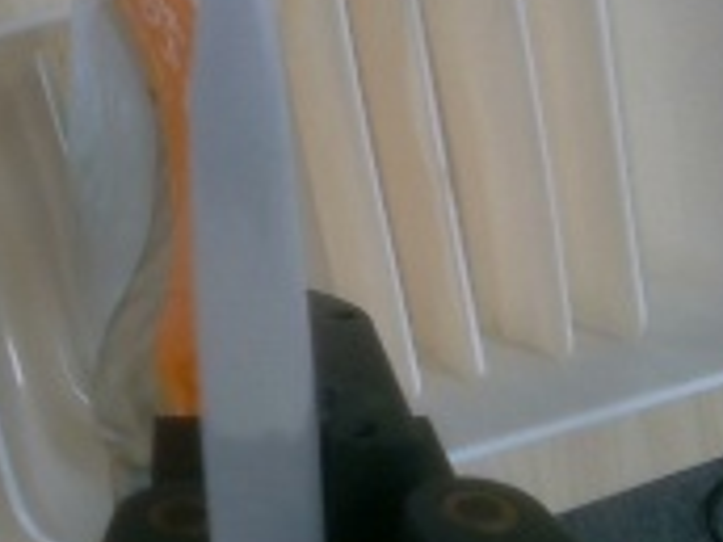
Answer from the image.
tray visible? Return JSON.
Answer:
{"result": true}
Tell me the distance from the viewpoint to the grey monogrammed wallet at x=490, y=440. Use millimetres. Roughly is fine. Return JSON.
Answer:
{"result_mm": null}
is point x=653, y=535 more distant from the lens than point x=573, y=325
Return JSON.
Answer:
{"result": true}
